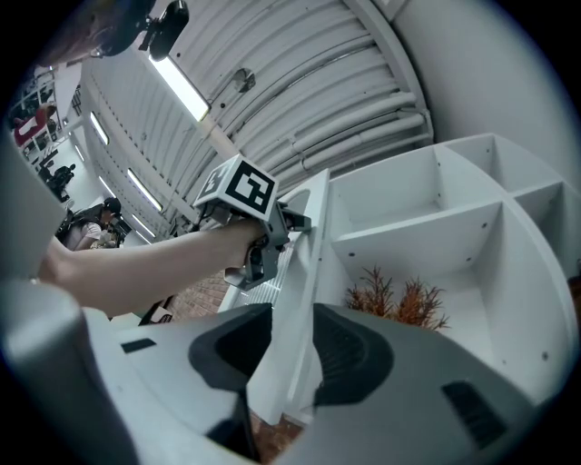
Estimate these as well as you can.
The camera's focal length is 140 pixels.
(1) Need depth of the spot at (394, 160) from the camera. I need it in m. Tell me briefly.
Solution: I'd estimate 0.376 m.
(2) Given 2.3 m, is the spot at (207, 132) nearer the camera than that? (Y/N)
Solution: Y.
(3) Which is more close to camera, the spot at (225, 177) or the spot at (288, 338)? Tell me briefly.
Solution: The spot at (225, 177), it seems.
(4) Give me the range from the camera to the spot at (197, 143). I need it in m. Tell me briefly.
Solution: It's roughly 1.510 m from the lens.
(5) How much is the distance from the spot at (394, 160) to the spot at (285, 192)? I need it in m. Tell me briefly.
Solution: Close to 1.072 m.
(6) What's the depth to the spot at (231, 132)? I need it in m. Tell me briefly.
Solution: The spot at (231, 132) sits about 1.336 m away.
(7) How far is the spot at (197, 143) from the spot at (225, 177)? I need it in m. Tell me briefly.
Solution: 2.218 m or so.
